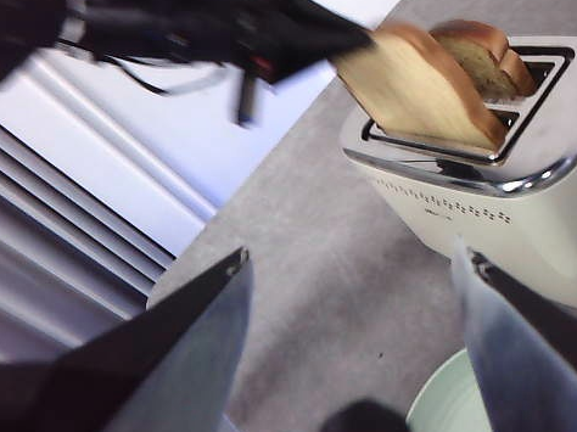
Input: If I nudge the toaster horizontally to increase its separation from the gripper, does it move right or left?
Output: right
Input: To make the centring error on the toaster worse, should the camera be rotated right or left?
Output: left
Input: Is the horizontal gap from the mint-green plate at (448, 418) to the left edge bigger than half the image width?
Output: yes
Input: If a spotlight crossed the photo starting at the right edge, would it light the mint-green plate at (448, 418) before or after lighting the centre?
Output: before
